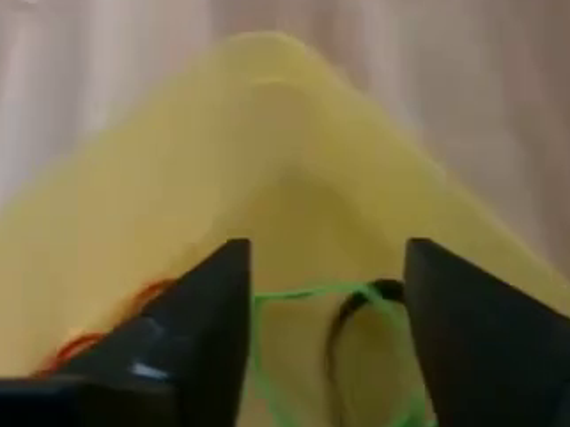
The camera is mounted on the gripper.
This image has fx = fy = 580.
Work out how far left or right the bin at (246, 149) is from the claw. Report lengths in cm. Return JSON. Positive means left.
=> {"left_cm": 2.6}
